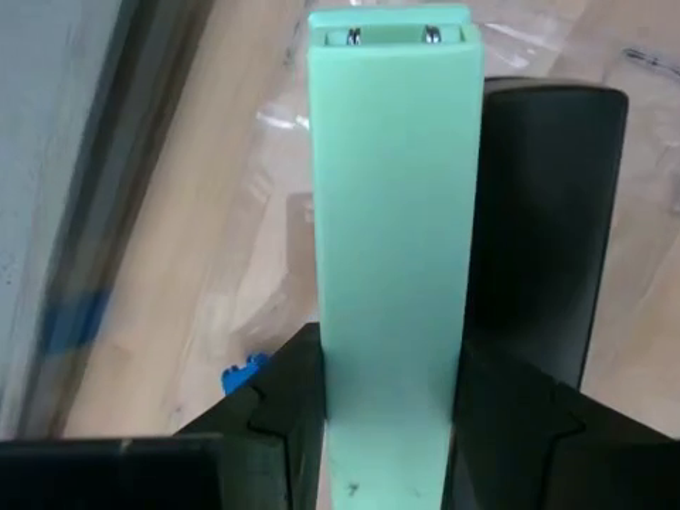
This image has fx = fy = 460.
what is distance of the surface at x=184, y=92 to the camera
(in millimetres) 167 mm
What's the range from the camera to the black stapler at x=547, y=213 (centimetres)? 10.1 cm
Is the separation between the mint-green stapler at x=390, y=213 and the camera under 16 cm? yep
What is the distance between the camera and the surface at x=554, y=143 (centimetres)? 9.8 cm
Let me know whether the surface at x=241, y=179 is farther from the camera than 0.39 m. nope
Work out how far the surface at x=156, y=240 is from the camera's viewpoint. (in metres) 0.181 m
